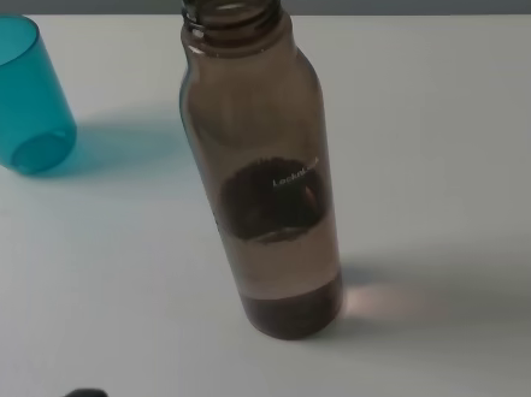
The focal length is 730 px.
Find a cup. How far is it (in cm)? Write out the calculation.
Pixel: (25, 96)
Edges: (32, 22), (32, 175)
Size in pixels = 175 - 22 = 153 px
Real size ≈ 11.2 cm
Depth = focal length × real size / size in pixels = 730 × 11.2 / 153 = 53.4 cm
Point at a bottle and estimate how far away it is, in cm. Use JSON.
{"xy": [261, 161], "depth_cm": 34.5}
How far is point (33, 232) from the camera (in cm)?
51.6
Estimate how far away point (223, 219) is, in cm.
37.8
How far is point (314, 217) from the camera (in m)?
0.392
